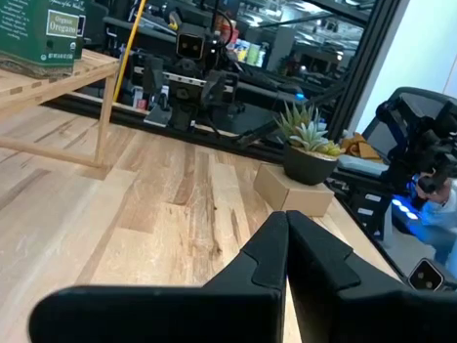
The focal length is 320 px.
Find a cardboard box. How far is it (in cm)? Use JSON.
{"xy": [288, 195], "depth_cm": 51.9}
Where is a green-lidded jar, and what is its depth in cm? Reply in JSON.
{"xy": [34, 17], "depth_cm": 23.4}
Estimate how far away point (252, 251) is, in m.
0.074
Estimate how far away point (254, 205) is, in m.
0.536
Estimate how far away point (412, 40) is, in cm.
206.1
